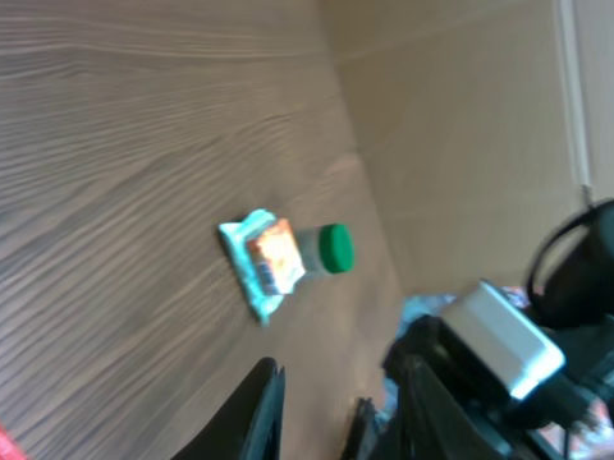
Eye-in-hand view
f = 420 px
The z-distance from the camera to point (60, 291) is 298 millimetres.
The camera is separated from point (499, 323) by 149 millimetres.
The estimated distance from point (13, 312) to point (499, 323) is 282 millimetres.
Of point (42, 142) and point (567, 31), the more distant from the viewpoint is point (567, 31).
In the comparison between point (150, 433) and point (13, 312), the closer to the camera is point (13, 312).
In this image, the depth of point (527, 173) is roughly 822 millimetres.
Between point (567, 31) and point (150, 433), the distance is 885 millimetres.
